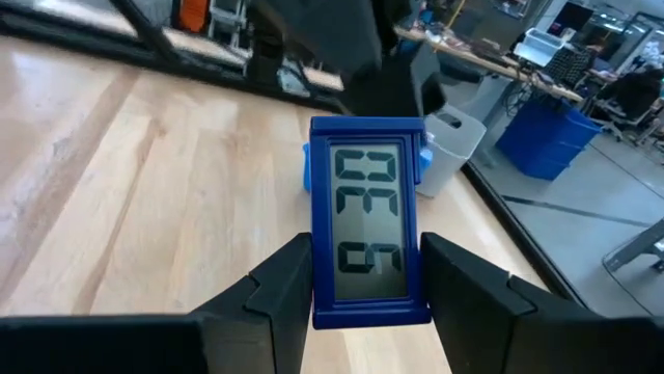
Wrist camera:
Question: Check whether the blue digital clock at (365, 222) measures more than 0.6in from side to side.
Answer: Yep.

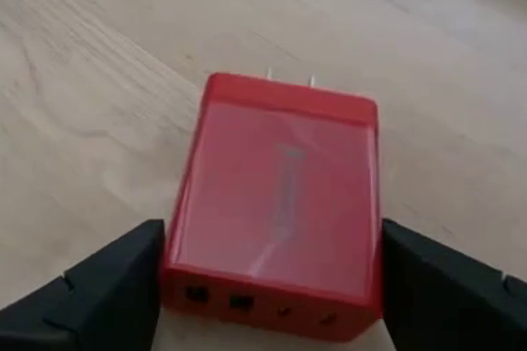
Question: Check whether the red block at (278, 205) measures more than 3in from side to side.
Answer: Nope.

